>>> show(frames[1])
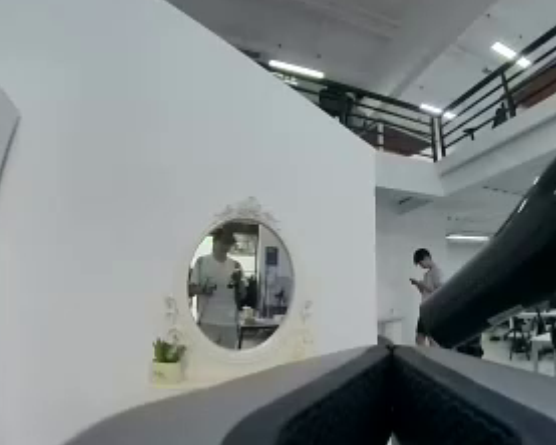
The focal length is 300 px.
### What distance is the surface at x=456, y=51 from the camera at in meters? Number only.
4.35

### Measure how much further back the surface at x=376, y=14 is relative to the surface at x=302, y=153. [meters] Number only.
2.98

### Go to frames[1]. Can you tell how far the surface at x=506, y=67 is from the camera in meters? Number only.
2.60

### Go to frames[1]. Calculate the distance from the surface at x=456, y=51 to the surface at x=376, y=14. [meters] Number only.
1.66

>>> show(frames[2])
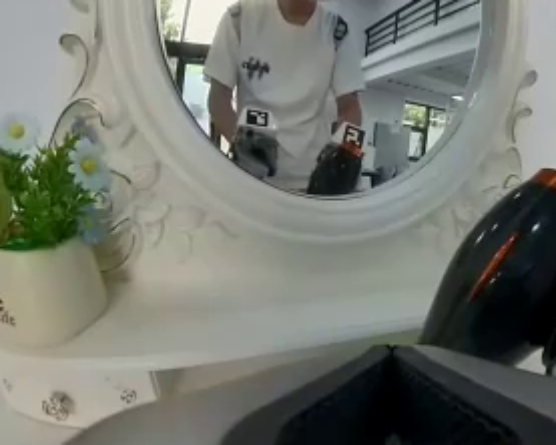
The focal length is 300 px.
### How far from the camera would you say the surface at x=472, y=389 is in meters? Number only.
0.06

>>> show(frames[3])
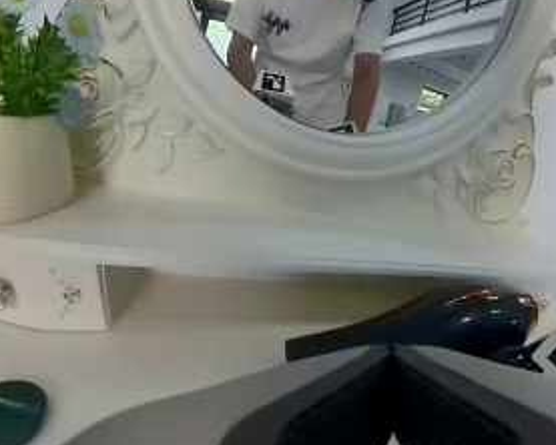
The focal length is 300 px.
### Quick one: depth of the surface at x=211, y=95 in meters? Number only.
0.30

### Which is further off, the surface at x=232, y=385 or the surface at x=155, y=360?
surface at x=155, y=360

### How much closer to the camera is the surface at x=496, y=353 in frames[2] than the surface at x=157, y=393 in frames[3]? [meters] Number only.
0.08

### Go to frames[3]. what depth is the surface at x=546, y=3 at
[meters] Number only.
0.24

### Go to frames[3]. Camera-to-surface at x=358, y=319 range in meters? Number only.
0.32

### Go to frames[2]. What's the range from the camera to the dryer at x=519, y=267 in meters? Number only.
0.13

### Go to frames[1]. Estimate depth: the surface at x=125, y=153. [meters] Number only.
1.37

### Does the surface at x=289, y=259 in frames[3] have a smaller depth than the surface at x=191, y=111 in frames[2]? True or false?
True

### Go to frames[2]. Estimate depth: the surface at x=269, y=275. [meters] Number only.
0.38

